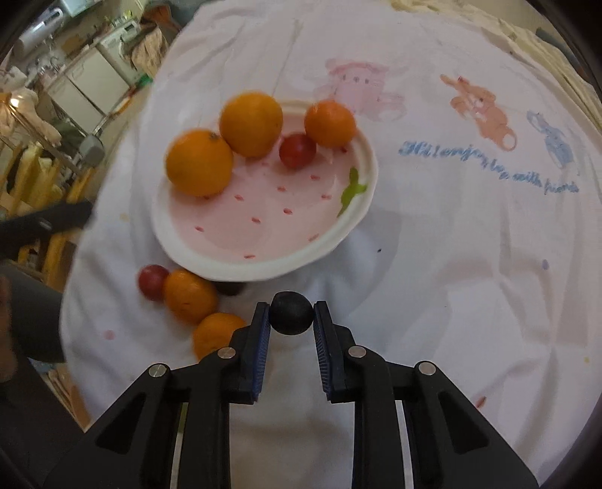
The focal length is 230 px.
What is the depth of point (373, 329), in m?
0.139
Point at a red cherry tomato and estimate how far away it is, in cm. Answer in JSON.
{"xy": [297, 151], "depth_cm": 18.3}
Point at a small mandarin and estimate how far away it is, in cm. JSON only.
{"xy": [330, 123], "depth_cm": 16.1}
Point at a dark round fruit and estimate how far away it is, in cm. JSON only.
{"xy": [291, 313], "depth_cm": 11.3}
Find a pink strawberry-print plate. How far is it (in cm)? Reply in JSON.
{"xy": [361, 196], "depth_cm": 15.6}
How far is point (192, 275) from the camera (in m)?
0.153
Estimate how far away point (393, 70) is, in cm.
21.9
